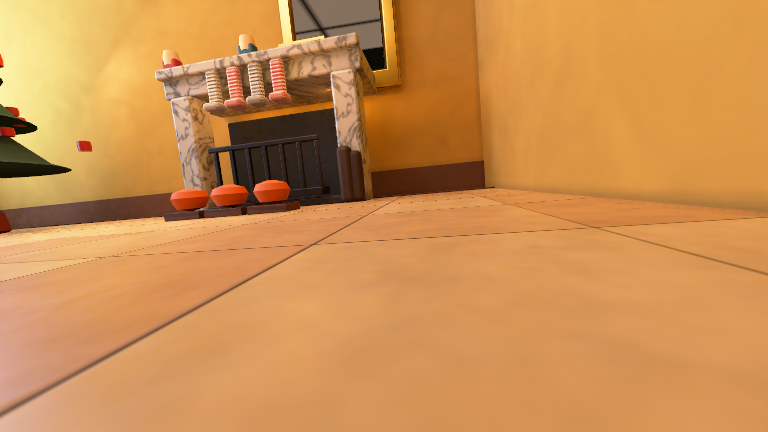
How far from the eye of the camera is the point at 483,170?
8.341 ft

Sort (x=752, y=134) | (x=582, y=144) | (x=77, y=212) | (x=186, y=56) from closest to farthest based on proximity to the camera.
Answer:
1. (x=752, y=134)
2. (x=582, y=144)
3. (x=186, y=56)
4. (x=77, y=212)

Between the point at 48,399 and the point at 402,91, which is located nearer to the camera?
the point at 48,399

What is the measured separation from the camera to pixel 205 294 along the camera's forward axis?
29.4 cm

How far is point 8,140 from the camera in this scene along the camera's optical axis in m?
2.345

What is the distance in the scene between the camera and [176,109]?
2.204 m

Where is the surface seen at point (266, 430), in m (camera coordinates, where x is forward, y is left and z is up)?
(0.115, 0.049, -0.090)

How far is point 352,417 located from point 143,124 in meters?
4.138

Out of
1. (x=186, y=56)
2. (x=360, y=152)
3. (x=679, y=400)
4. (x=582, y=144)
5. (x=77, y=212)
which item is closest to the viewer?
(x=679, y=400)

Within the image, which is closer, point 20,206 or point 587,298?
point 587,298

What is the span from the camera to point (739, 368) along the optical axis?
0.409 feet

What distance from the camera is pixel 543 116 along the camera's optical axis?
47.91 inches

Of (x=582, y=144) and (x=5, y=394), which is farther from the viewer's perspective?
(x=582, y=144)

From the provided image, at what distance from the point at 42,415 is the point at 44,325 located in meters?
0.180

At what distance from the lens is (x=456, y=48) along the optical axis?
97.58 inches

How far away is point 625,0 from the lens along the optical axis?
695 millimetres

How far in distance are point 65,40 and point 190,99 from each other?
248.0 cm

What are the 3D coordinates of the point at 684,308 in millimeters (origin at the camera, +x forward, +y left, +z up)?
(179, -196, -60)

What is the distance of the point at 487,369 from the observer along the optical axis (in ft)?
0.457

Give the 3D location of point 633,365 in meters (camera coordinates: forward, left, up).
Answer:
(0.133, -0.121, -0.072)

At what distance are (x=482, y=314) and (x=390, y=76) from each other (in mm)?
2678

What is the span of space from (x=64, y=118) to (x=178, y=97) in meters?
2.310

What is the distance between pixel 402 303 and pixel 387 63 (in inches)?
106.55
